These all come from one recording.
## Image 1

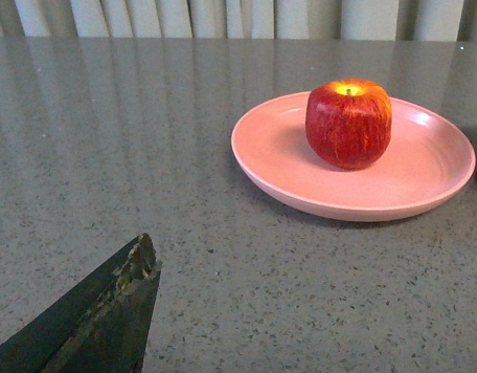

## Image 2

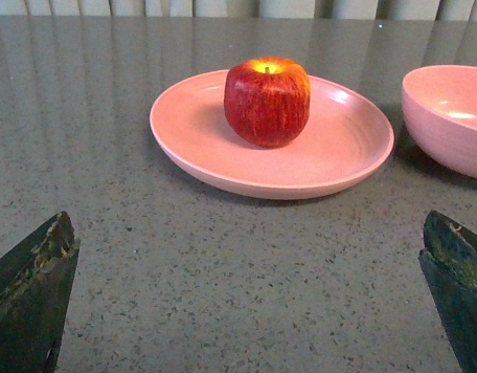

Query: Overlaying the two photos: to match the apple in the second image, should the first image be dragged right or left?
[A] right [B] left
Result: [B] left
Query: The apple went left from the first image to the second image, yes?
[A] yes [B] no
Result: [A] yes
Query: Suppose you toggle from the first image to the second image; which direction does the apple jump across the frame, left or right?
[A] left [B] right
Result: [A] left
